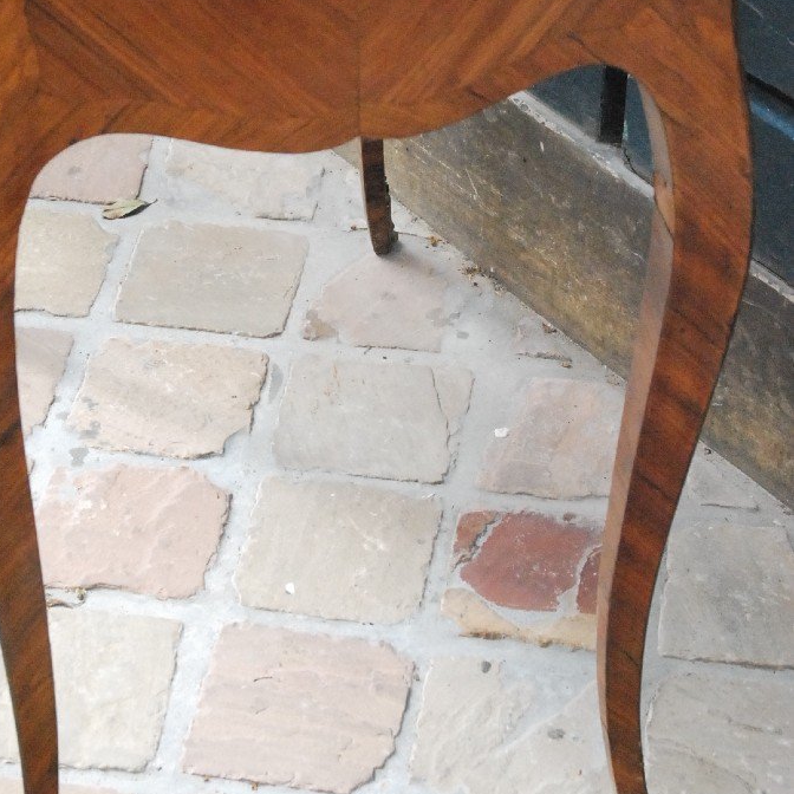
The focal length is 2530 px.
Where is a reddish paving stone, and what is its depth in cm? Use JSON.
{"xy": [529, 561], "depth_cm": 180.4}
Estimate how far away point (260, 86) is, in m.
1.28
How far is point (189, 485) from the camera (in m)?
1.86
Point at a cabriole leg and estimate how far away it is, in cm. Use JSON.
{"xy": [669, 352], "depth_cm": 138.5}
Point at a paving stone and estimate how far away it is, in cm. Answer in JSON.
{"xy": [86, 690], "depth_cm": 170.5}
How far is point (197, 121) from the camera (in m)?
1.29
